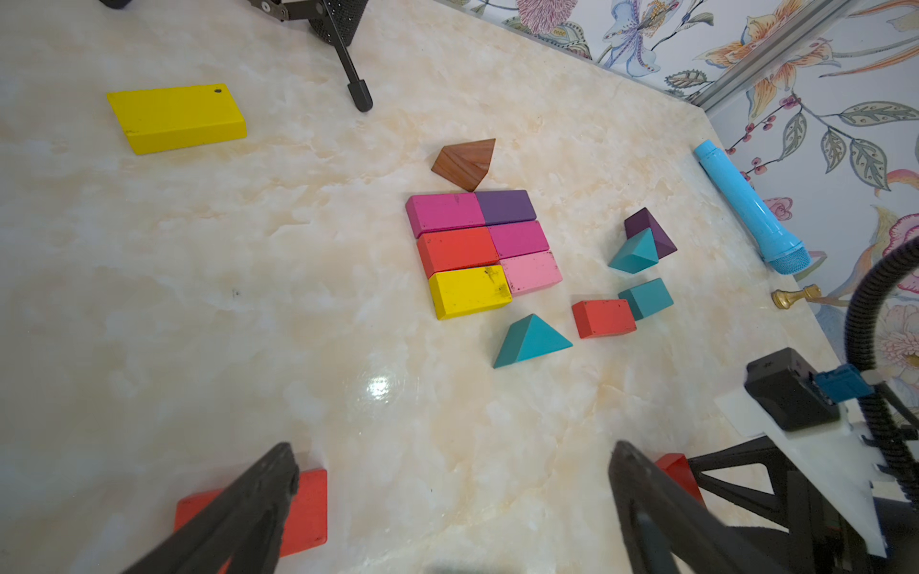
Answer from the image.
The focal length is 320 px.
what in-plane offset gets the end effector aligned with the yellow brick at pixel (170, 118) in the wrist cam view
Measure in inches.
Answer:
6.6 left, 3.2 up
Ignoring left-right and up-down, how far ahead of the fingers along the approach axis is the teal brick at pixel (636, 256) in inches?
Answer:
9.3
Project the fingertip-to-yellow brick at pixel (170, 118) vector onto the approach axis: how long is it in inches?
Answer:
5.8
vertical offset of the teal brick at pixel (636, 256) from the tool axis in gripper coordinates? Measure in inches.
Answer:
1.5 down
